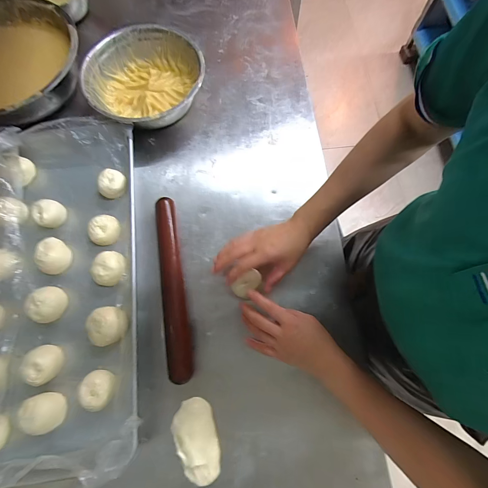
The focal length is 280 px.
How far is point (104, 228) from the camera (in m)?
0.504
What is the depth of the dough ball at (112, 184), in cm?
55.2
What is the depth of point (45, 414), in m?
0.416
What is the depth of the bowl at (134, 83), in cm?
60.4
